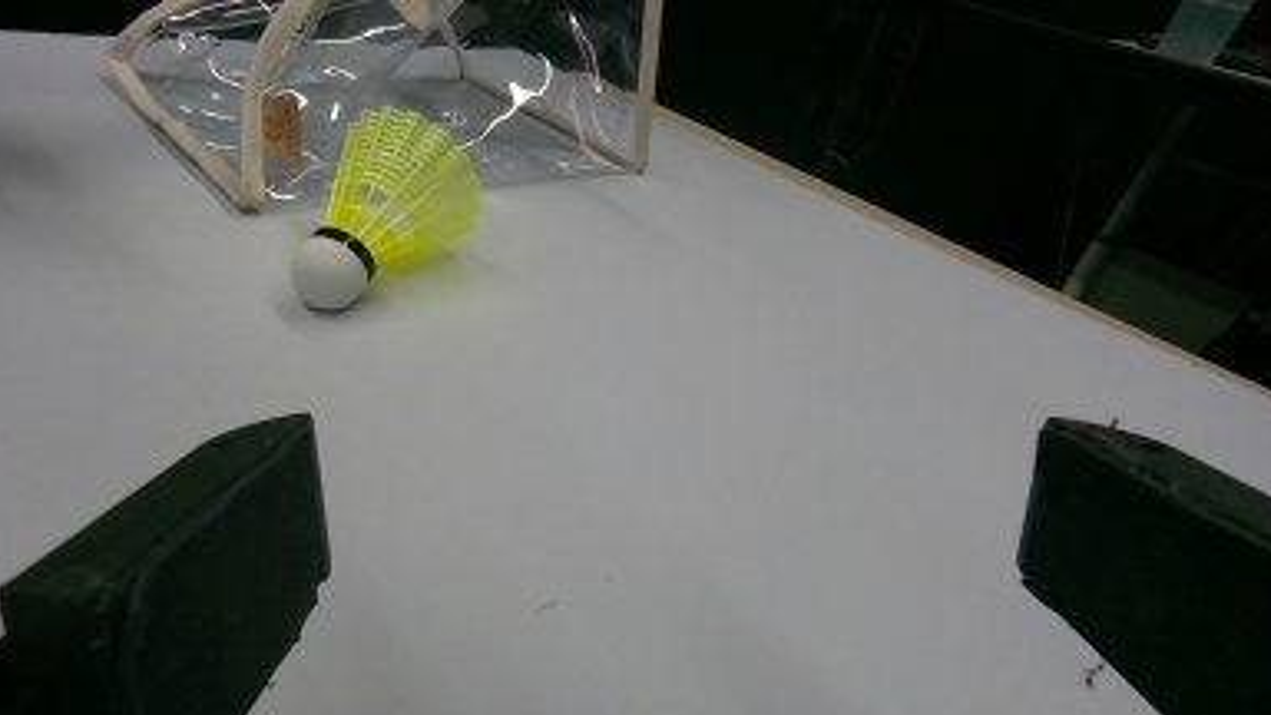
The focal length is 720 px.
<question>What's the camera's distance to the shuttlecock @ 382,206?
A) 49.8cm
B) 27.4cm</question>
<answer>B</answer>
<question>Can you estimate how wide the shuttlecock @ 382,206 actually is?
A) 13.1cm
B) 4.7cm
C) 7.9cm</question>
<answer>B</answer>
